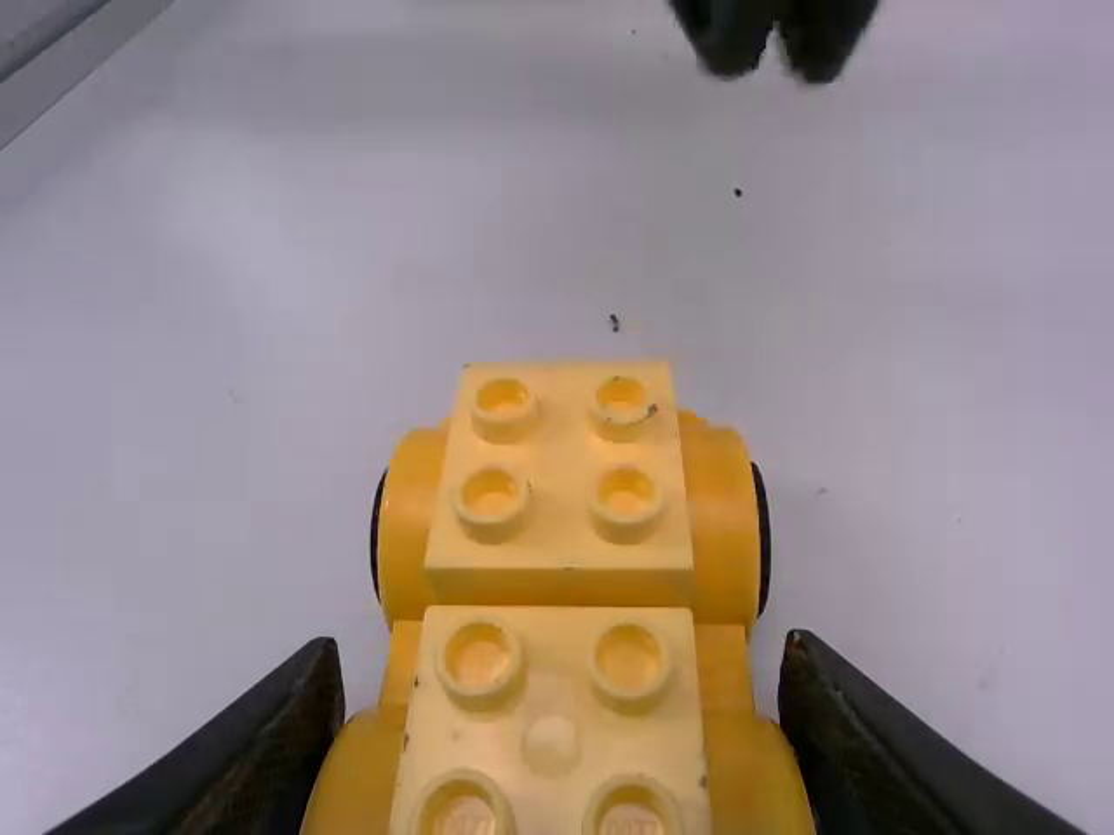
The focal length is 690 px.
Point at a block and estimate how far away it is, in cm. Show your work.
Location: (554, 717)
Edges: (408, 720), (700, 720)
Apparent span = 700 − 408 = 292 px
Physical span ≈ 3.1 cm
Depth = focal length × physical span ÷ apparent span = 690 × 3.1 ÷ 292 = 7.3 cm
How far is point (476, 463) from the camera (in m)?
0.09
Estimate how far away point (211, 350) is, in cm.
17.2
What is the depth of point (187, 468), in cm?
14.7
